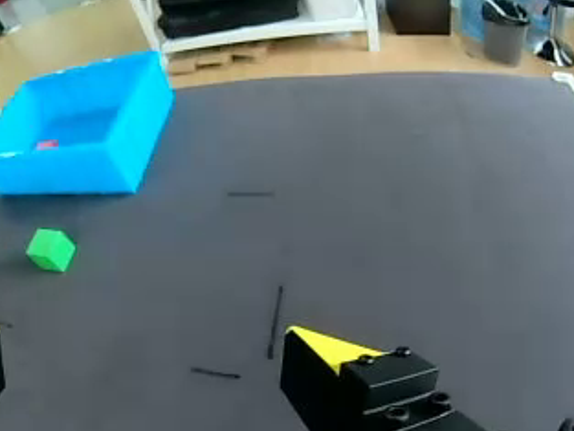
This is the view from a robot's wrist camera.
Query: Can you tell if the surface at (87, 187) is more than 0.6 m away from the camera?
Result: no
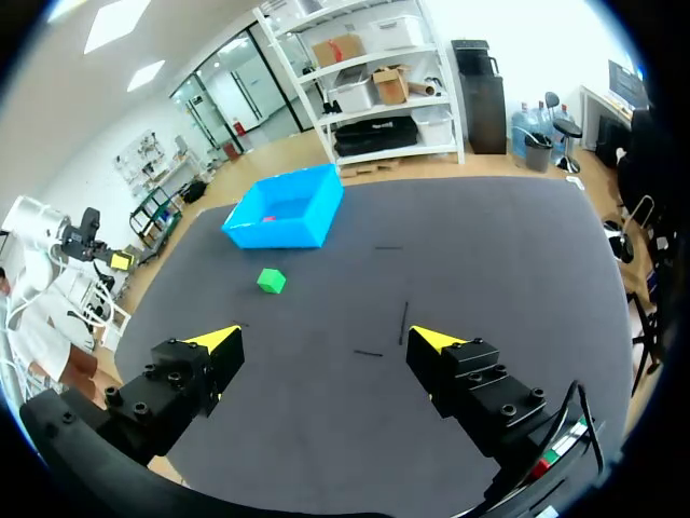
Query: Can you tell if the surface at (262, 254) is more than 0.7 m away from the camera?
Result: no
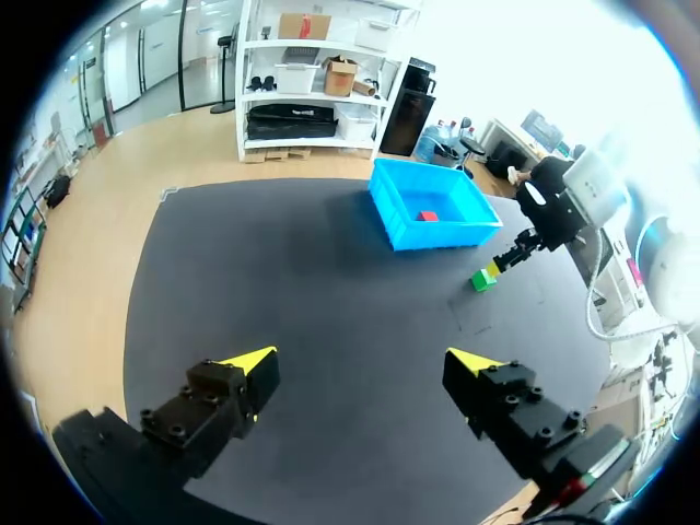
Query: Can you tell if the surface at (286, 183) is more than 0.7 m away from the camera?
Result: no
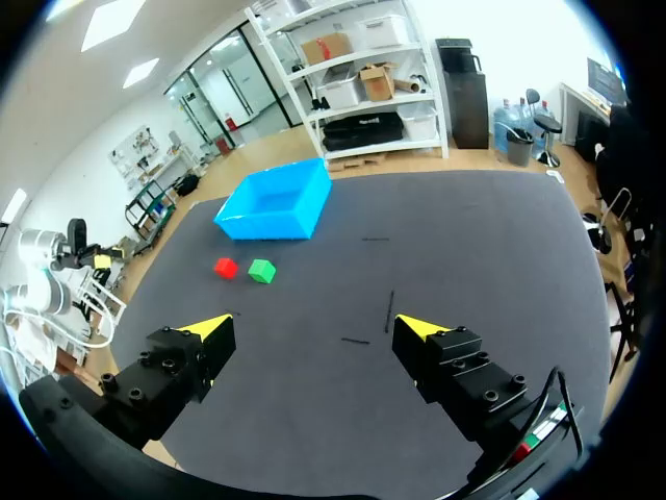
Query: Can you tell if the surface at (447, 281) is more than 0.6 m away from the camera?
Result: no
